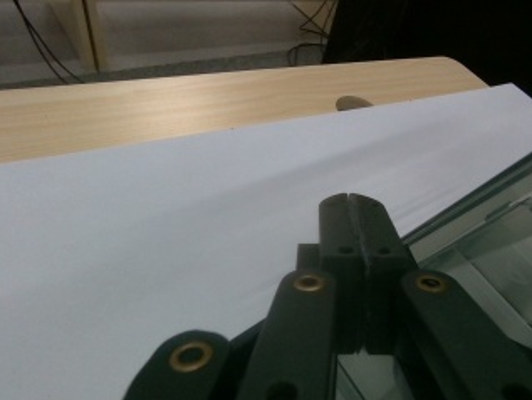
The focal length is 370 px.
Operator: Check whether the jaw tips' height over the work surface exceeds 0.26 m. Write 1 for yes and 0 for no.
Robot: 0
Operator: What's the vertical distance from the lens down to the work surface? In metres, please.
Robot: roughly 0.188 m
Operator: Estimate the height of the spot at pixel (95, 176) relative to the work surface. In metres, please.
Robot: roughly 0.016 m
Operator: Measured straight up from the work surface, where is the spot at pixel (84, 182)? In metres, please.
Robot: roughly 0.017 m
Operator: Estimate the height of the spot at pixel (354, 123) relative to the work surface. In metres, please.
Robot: roughly 0.015 m
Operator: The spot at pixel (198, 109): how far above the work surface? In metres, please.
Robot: roughly 0.000 m
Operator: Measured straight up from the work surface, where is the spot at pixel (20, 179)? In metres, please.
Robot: roughly 0.018 m
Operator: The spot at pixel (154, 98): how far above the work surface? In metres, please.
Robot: roughly 0.000 m
